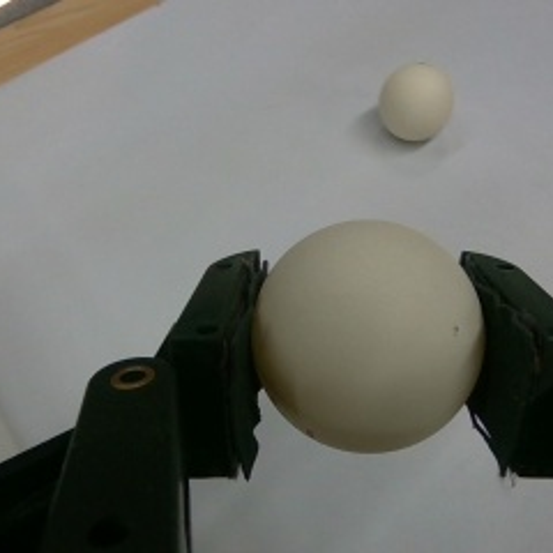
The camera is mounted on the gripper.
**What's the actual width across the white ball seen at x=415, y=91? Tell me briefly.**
That'd be about 3.9 cm.

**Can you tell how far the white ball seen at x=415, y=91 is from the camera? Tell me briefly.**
Roughly 25.8 cm.

